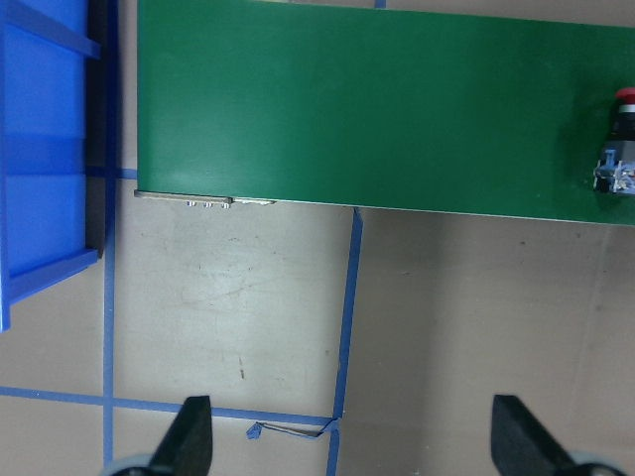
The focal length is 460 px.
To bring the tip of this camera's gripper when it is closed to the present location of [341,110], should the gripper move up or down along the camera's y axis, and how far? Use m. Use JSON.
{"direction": "up", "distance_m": 0.159}

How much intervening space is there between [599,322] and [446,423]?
18.4 centimetres

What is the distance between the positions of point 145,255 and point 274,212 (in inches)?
5.33

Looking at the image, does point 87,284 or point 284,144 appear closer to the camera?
point 284,144

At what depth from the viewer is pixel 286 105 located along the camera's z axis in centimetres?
36.0

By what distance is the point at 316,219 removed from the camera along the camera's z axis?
446 millimetres

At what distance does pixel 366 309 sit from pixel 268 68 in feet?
0.80

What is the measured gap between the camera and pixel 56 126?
0.38 m

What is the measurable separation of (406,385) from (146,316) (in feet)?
0.90

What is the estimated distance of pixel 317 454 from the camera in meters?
0.49

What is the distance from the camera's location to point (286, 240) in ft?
1.48

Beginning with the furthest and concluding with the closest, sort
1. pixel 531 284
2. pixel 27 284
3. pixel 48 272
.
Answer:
pixel 531 284 > pixel 48 272 > pixel 27 284

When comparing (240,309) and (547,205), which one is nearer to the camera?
(547,205)

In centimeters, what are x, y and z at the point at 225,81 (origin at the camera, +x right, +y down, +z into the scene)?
(-7.3, -12.3, 35.8)

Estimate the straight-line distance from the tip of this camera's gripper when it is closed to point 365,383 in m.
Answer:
0.33

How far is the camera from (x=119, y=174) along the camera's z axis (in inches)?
17.39

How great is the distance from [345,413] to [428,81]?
332 millimetres

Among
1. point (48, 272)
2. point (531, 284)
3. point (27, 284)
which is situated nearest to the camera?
point (27, 284)

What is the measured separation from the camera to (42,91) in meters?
0.35

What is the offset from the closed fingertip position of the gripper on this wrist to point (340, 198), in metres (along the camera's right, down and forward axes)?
(0.004, -0.091, 0.211)

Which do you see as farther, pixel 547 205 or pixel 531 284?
pixel 531 284

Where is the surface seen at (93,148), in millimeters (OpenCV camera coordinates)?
(-216, -87, 438)

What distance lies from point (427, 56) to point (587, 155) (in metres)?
0.15

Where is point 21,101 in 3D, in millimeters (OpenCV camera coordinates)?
(-216, -100, 331)

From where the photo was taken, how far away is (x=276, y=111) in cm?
36.1

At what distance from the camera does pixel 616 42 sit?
349 mm

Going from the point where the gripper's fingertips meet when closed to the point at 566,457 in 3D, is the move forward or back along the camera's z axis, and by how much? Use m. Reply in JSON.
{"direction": "back", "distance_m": 0.049}
